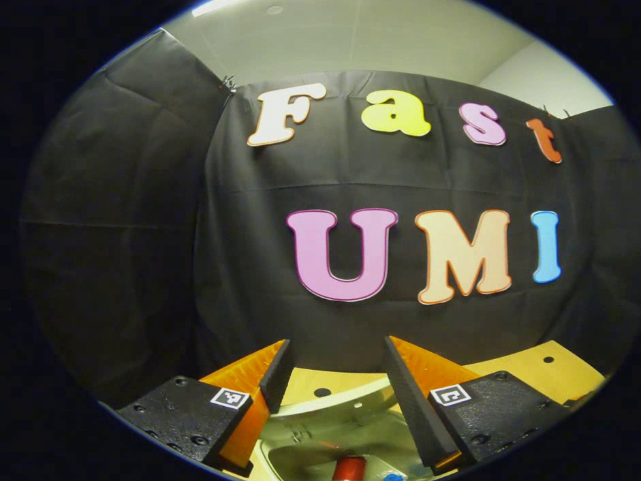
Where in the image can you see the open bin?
(338, 430)

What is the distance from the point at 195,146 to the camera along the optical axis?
0.592 metres

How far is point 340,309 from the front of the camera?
581mm

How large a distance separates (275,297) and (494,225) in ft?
2.320

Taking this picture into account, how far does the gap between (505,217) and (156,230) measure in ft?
3.372

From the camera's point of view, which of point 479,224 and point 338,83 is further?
point 338,83

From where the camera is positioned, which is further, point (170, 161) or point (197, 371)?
point (197, 371)

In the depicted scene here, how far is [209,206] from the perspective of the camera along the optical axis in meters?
0.658

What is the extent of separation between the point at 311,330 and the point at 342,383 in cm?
23.4

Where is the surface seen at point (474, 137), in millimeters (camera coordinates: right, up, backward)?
(499, 396, -511)

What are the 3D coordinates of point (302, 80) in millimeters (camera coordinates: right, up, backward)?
(-85, 710, -630)

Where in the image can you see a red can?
[349,469]

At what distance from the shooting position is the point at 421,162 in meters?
0.542

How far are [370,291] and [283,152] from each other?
1.750ft

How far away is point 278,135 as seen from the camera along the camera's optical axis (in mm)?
625

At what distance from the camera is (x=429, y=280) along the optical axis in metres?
0.531

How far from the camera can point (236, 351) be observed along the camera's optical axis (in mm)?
651

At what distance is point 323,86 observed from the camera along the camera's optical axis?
0.611 meters
